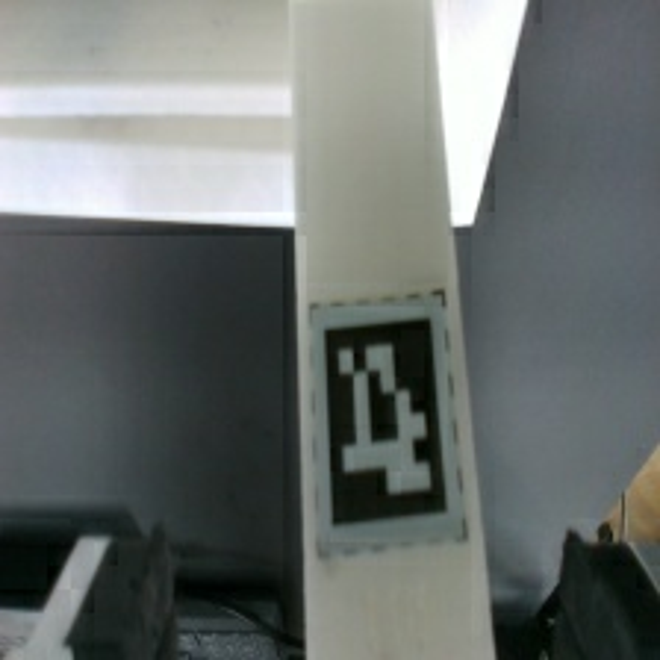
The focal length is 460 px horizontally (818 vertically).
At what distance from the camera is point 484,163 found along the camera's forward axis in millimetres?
153

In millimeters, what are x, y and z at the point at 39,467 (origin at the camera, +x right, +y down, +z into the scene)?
(-207, 56, 328)

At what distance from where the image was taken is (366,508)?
0.080 m

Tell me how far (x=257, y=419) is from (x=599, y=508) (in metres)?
0.262

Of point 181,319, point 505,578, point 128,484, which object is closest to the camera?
point 181,319

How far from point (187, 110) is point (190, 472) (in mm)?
221

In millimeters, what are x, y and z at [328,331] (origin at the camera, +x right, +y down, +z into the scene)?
(-1, 1, 86)

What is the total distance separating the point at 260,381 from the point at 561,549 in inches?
11.03

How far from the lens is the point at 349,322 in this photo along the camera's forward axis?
0.086m

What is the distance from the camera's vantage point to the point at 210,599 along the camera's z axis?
0.444 meters

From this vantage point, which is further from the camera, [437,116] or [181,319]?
[181,319]

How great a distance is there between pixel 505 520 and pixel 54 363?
0.320 meters

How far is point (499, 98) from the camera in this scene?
0.461 ft

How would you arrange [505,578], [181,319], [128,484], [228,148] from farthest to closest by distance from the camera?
[505,578]
[128,484]
[181,319]
[228,148]

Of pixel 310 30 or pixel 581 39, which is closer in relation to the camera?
pixel 310 30

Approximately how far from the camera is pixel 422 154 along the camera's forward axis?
9.4 centimetres

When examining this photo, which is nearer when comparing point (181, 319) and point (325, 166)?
point (325, 166)

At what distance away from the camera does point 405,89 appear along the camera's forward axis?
0.098 meters

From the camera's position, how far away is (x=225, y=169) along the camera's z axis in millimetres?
153

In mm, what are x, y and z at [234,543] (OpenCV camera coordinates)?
(-85, 104, 395)

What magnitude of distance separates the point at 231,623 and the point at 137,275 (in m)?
0.293

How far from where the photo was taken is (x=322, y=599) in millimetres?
77

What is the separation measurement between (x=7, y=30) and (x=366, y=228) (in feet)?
0.425
